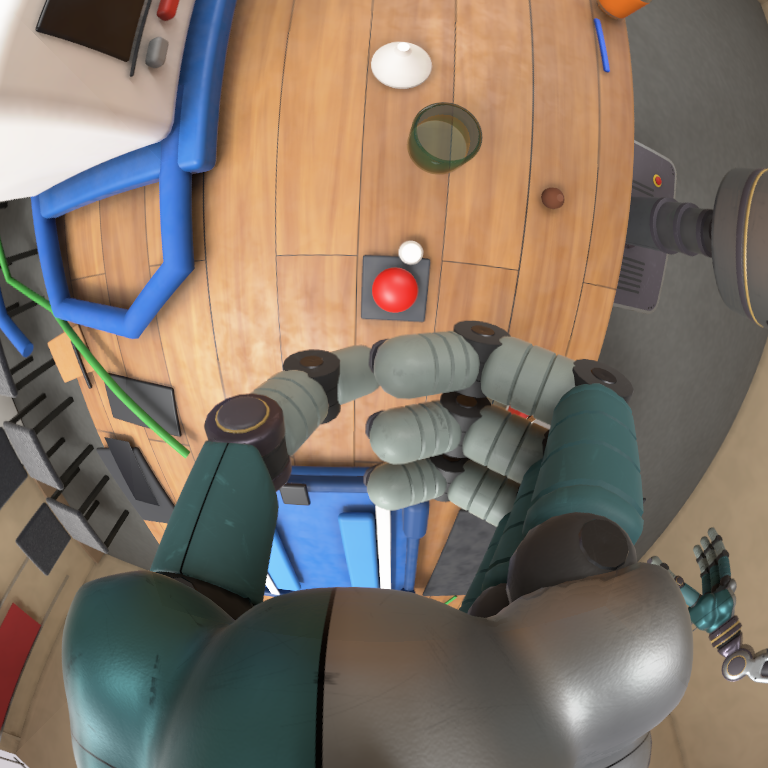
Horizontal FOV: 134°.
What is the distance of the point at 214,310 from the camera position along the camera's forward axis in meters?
0.513

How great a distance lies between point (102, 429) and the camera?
2.134ft

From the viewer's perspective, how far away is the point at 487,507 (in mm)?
155

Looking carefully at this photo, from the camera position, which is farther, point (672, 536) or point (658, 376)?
point (672, 536)

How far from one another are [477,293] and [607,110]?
43.5 cm

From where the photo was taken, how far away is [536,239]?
1.491ft

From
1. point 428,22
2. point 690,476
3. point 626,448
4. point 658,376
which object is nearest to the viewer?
point 626,448

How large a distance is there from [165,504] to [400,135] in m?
1.031

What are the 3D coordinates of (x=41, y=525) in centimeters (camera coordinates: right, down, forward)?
(-256.0, 105.8, 131.0)

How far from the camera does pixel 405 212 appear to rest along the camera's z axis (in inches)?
17.45

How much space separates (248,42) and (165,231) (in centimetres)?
35.1

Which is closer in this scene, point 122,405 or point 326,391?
point 326,391

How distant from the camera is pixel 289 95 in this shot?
0.347m

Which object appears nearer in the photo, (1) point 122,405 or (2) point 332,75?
(2) point 332,75

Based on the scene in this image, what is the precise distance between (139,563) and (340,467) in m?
3.633

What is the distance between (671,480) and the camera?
1838 mm

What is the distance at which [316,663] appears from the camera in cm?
2.6

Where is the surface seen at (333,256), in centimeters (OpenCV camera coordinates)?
(-7.8, -19.6, 47.6)

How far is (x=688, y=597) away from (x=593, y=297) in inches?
27.76

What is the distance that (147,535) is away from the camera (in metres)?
2.166

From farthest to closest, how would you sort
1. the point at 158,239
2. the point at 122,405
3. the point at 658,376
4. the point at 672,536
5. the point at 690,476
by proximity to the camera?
1. the point at 672,536
2. the point at 690,476
3. the point at 658,376
4. the point at 122,405
5. the point at 158,239

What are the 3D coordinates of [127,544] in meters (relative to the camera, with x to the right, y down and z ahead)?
(-2.588, 1.619, 2.315)

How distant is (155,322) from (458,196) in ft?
1.913
